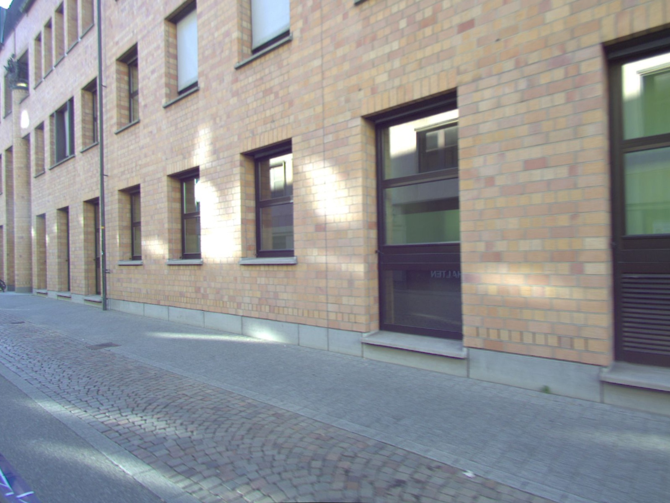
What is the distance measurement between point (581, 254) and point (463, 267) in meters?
1.25

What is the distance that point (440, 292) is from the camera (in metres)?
6.08

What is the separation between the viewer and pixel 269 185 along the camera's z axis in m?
8.70

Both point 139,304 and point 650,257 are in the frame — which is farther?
point 139,304

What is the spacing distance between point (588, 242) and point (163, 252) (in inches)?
353

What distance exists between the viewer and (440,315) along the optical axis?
6061 mm

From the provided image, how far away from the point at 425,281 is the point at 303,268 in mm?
1996

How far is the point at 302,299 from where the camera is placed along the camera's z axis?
6.93 metres

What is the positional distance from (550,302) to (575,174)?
4.30 feet

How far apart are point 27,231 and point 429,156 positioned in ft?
67.5

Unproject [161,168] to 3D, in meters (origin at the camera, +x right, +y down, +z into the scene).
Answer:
(-4.29, -1.99, 10.16)

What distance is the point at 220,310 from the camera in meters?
8.51

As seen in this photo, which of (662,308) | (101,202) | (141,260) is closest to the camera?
(662,308)

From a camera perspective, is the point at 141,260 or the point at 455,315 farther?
the point at 141,260

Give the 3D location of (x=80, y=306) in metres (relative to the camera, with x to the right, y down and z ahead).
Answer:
(-8.73, 1.83, 14.06)

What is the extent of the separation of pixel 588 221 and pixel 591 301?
78 centimetres

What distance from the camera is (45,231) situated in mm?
18180

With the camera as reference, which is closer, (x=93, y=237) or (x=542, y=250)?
(x=542, y=250)

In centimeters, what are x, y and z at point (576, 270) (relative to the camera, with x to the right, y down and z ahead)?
(246, 19, 433)

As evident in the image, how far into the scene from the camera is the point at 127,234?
12240mm

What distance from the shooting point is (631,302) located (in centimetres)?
430

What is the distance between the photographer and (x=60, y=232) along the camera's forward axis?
1612 centimetres

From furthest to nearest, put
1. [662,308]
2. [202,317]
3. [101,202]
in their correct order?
1. [101,202]
2. [202,317]
3. [662,308]
